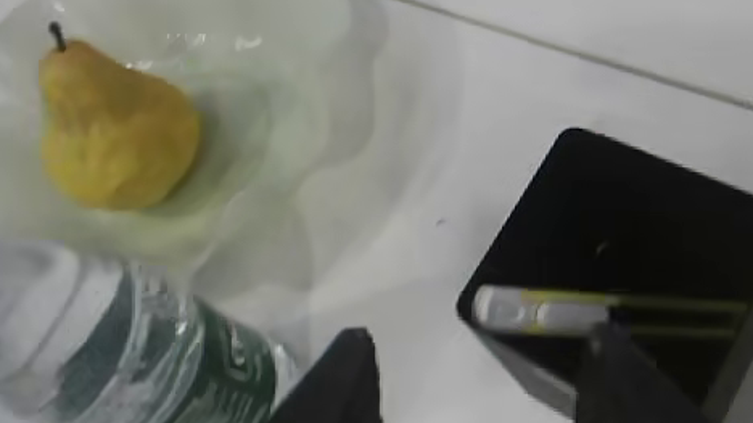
fingertip distance (the pen holder at 637,230): 131 mm
fingertips to the pear at 115,126: 309 mm
